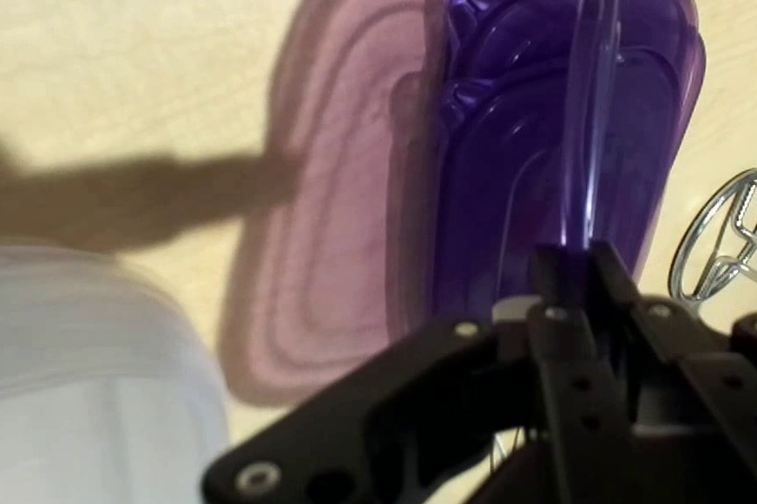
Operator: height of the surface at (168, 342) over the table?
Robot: 8.2 centimeters.
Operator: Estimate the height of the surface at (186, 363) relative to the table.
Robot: 8.6 centimeters.
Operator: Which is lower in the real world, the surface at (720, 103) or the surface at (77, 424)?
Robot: The surface at (720, 103).
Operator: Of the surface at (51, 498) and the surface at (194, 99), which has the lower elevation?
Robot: The surface at (194, 99).
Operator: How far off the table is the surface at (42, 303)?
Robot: 7.2 centimeters.
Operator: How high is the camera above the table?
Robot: 22.1 centimeters.
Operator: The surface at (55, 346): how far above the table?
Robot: 8.4 centimeters.
